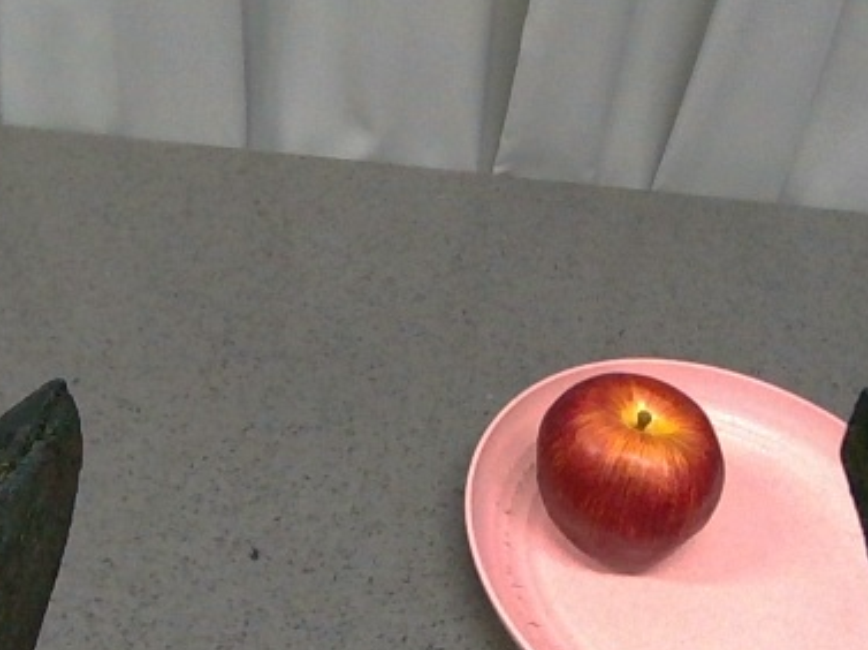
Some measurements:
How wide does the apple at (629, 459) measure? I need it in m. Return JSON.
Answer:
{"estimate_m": 0.077}
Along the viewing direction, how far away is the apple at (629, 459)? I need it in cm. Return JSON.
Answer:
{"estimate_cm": 38.2}
